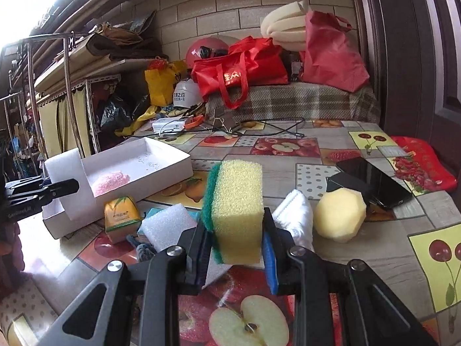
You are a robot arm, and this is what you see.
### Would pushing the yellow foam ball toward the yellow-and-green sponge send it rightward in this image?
no

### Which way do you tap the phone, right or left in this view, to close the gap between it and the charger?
left

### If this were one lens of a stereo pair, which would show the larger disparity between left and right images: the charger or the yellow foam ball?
the yellow foam ball

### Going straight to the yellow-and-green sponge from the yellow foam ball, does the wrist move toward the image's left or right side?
left

